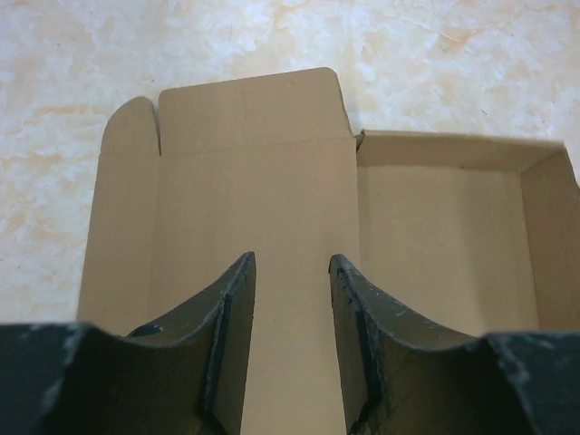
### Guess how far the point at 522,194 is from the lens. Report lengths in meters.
0.357 meters

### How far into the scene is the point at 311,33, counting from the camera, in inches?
15.0 inches

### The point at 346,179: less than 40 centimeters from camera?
yes

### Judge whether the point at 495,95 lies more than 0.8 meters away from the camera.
no

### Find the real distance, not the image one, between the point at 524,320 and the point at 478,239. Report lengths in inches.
3.3 inches

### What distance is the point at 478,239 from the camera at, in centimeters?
34.1 centimeters

